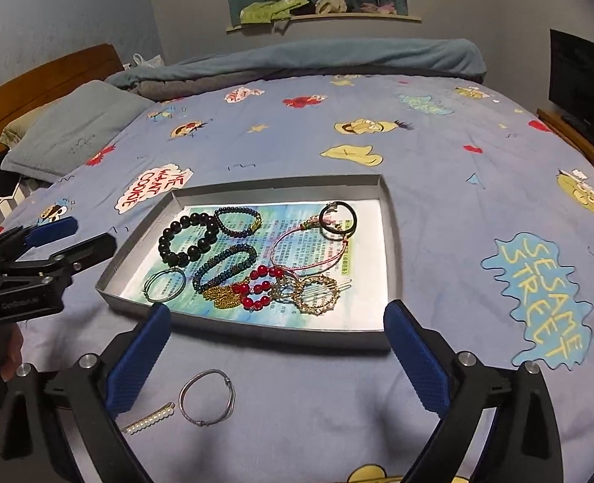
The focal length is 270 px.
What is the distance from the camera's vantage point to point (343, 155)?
0.404 metres

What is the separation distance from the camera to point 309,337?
0.173m

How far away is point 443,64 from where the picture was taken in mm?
782

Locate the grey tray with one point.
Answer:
(390, 260)

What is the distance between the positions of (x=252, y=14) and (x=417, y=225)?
7.317 ft

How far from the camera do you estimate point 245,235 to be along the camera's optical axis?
11.72 inches

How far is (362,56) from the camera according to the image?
0.871 metres

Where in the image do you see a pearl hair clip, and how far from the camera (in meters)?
(148, 419), 0.153 meters

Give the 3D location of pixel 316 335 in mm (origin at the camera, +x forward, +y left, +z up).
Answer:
(169, -13, -63)

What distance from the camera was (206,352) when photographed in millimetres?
197

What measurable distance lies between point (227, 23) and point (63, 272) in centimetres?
240.4

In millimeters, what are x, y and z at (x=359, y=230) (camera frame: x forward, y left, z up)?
(273, -66, 11)

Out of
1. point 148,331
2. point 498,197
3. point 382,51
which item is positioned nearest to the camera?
point 148,331

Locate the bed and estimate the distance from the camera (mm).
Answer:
(429, 191), 308 mm

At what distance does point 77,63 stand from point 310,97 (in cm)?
146.3

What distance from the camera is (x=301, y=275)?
0.245 metres

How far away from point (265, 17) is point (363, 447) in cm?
236.2

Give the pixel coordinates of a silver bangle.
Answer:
[207, 398]

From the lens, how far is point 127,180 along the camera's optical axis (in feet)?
1.580

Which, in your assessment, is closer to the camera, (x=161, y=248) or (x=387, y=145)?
(x=161, y=248)

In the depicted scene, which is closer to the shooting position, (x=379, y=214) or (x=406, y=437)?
(x=406, y=437)
